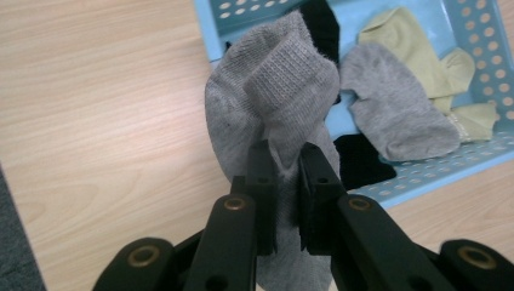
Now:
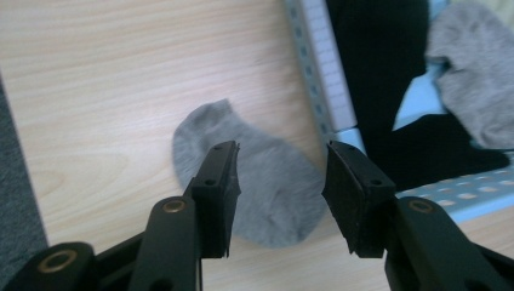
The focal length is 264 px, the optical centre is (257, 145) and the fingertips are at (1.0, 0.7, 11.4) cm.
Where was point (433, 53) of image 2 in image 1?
[343, 87]
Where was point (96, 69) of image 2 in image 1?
[67, 116]
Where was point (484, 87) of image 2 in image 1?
[384, 112]
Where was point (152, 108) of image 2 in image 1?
[116, 145]
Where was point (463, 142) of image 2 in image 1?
[372, 156]
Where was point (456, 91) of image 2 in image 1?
[366, 114]
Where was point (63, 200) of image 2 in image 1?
[46, 224]
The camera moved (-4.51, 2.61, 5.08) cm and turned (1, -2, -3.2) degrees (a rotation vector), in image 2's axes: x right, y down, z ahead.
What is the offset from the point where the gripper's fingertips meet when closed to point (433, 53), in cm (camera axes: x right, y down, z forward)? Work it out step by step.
In image 1: (343, 87)
Lens distortion: small
With the camera's turn undone = (343, 87) rotated by (-1, 2, 3.2) degrees = (356, 96)
Shift in x = 356 − 433 = -77 px
Pixels from centre = 356 − 257 = 99 px
Depth = (focal length × move right − pixels from centre × move ahead) ÷ shift = (264 × (-4.51) − 99 × 5.08) ÷ (-77) = (-1190.64 − 502.92) ÷ (-77) = -1693.56 ÷ (-77) = 22.0 cm
Right of the camera ≈ 14.9 cm
Down from the camera ≈ -7.7 cm
Offset = (right, down, depth) − fingertips = (14.9, -7.7, 22.0) − (1.0, 0.7, 11.4) = (13.9, -8.4, 10.6) cm
Would closing now pinch that exact spot? no
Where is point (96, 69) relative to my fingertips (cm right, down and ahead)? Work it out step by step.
In image 1: (67, 116)
Lens distortion: small
With the camera's turn undone = (67, 116) rotated by (-1, 2, 3.2) degrees = (83, 111)
Shift in y = 111 − 69 = 42 px
Pixels from centre = 111 − 145 = -34 px
Depth = (focal length × move down − pixels from centre × move ahead) ÷ shift = (264 × 2.61 − (-34) × 5.08) ÷ 42 = (689.04 − (-172.72)) ÷ 42 = 861.76 ÷ 42 = 20.5 cm
Right of the camera = (x − centre x) × depth ÷ focal length = (96 − 257) × 20.5 ÷ 264 = -12.5 cm
Down from the camera = (y − centre y) × depth ÷ focal length = (69 − 145) × 20.5 ÷ 264 = -5.9 cm
Offset = (right, down, depth) − fingertips = (-12.5, -5.9, 20.5) − (1.0, 0.7, 11.4) = (-13.5, -6.6, 9.1) cm
Would closing now pinch that exact spot? no
